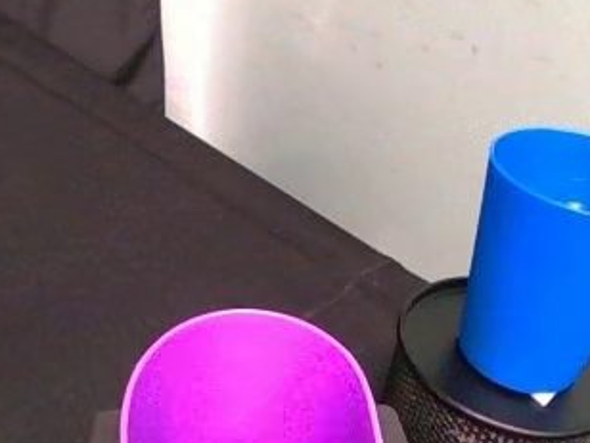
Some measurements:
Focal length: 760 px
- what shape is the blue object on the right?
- It's roughly a cylinder with an open top.
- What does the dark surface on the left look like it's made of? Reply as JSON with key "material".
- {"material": "fabric"}
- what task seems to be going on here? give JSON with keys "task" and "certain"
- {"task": "possibly handling or stacking cups", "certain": false}
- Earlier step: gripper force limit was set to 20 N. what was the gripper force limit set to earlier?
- 20 N
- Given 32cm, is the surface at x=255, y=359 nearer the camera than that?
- yes
